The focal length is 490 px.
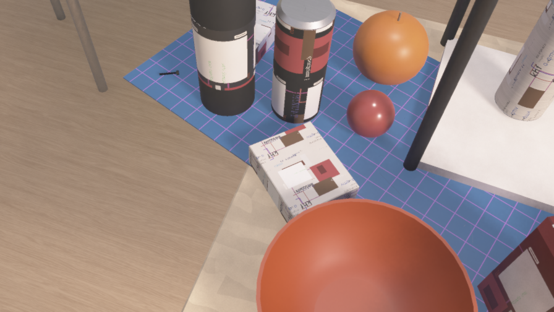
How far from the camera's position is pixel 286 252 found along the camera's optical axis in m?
0.40

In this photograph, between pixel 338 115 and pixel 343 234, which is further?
pixel 338 115

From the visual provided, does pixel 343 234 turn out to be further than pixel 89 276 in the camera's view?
No

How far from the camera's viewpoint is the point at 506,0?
1.81 m

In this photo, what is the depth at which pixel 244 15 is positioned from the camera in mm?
427

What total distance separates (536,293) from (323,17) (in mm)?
270

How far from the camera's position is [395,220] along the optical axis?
407 mm

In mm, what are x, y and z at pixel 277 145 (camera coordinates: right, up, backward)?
(0, 10, -468)

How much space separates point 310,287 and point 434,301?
101 millimetres

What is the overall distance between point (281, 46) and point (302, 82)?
4.2 cm

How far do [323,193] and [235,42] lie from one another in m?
0.16

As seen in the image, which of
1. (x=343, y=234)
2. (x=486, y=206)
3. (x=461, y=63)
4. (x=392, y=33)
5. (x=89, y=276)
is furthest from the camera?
(x=89, y=276)

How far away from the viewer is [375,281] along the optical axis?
419 mm

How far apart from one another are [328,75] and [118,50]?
1.17 meters

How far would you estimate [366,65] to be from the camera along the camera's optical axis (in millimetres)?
524

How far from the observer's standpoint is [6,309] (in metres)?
1.07

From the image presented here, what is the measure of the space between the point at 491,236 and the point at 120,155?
107.1 centimetres

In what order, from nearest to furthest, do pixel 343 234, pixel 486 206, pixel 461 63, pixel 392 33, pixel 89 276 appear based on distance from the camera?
pixel 461 63 → pixel 343 234 → pixel 486 206 → pixel 392 33 → pixel 89 276

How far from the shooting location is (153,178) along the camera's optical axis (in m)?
1.28

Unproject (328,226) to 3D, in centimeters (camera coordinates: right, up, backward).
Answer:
(4.3, -6.0, -41.4)

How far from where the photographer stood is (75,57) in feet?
5.03

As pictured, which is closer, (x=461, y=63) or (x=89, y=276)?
(x=461, y=63)

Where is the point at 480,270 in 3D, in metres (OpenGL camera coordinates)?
(0.181, -0.102, -0.432)
